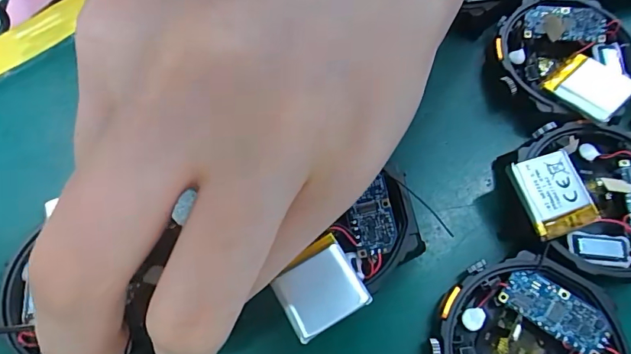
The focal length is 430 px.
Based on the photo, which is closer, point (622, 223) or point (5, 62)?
point (622, 223)

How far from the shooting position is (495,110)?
0.15 m

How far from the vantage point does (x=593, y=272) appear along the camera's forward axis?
0.12 meters

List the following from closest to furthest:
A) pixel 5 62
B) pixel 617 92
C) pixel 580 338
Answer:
pixel 580 338 → pixel 617 92 → pixel 5 62

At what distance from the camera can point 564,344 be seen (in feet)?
0.38

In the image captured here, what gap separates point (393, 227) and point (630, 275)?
0.07 m

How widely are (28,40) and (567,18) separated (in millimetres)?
200

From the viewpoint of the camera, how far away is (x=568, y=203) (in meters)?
0.12

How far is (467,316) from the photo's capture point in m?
0.12

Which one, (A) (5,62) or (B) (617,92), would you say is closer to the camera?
(B) (617,92)

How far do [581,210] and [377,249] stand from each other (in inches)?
2.33

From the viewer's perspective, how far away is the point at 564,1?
6.15 inches

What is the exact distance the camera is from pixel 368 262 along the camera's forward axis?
12.4 centimetres

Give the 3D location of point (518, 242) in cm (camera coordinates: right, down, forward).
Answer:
(5.9, 1.9, 12.5)

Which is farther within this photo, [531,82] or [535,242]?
[531,82]

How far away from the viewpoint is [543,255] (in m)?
0.12

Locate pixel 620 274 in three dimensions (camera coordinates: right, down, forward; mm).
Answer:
(84, 27, 118)

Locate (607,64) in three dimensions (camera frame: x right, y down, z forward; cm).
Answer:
(10.7, -4.1, 15.4)

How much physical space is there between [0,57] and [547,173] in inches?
7.58

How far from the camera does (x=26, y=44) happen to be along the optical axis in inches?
6.45

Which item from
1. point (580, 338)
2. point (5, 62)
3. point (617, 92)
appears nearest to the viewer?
point (580, 338)
